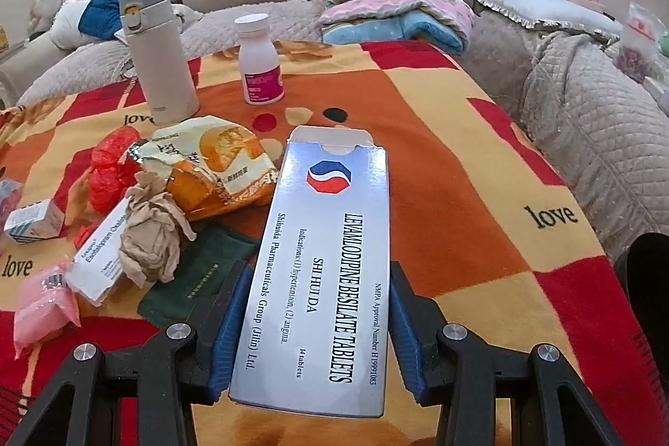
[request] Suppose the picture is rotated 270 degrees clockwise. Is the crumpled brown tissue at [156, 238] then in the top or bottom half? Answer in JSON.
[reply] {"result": "bottom"}
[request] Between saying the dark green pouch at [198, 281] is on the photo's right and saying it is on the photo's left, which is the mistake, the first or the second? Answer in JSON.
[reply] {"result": "the first"}
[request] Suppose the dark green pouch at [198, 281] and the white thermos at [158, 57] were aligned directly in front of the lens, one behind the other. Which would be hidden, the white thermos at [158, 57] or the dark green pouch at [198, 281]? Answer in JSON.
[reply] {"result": "the white thermos"}
